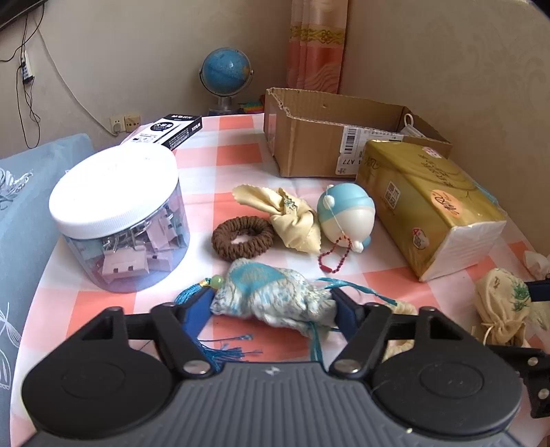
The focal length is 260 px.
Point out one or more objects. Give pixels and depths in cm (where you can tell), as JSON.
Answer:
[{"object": "globe", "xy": [224, 74], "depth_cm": 85.7}, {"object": "black-white carton", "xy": [171, 132], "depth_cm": 31.7}, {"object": "open cardboard box", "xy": [319, 144], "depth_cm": 24.4}, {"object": "blue patterned sachet", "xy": [271, 296], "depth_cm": 13.2}, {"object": "blue-white round toy", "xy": [345, 213], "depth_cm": 17.9}, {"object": "brown scrunchie", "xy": [242, 237]}]

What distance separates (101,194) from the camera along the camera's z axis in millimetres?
130

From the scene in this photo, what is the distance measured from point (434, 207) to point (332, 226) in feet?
0.257

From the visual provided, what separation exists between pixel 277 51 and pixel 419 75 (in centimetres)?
81.5

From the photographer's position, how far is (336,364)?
0.061m

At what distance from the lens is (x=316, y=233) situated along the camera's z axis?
0.619 ft

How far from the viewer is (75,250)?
0.130 m

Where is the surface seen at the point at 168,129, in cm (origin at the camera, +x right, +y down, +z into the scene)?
(-14.9, -14.7, 32.8)

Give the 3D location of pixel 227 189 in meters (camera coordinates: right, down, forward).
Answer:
(-0.046, -0.042, 0.256)

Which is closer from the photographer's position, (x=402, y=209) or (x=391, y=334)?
(x=391, y=334)

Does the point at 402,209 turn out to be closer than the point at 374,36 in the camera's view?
Yes

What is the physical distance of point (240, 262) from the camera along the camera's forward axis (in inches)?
6.03

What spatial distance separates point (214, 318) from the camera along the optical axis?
15.3cm

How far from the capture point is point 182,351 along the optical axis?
6.6 centimetres

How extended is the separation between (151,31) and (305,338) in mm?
1286

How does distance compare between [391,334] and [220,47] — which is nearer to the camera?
[391,334]

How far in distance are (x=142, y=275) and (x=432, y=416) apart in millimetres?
175

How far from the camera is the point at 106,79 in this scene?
879 millimetres
